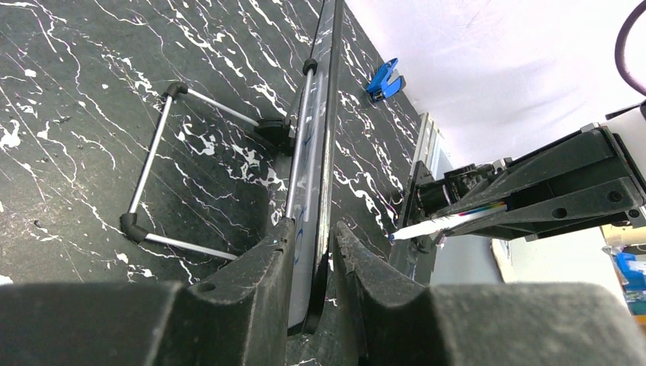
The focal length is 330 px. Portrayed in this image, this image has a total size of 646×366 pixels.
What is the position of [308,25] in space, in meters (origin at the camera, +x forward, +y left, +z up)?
(0.555, 0.014, 0.272)

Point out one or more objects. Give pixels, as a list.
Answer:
- board (326, 114)
- wire stand (149, 162)

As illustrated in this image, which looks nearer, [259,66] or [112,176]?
[112,176]

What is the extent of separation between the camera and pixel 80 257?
9.11 inches

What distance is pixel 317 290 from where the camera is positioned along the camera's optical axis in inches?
4.91

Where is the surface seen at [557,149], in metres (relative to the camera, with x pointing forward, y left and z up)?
(0.243, -0.179, 0.027)

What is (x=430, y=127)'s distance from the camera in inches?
32.90

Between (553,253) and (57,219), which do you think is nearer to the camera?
(57,219)

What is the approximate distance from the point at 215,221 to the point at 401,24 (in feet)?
2.029

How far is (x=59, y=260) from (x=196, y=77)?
0.218m

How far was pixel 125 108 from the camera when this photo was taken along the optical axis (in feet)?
0.939

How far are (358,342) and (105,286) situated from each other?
0.051 m

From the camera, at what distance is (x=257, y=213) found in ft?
1.172

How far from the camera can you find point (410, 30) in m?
0.713

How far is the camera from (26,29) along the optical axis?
0.249 metres

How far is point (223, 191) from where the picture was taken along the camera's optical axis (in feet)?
1.100

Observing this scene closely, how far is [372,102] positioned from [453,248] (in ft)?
1.199

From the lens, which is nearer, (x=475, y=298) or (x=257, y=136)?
(x=475, y=298)
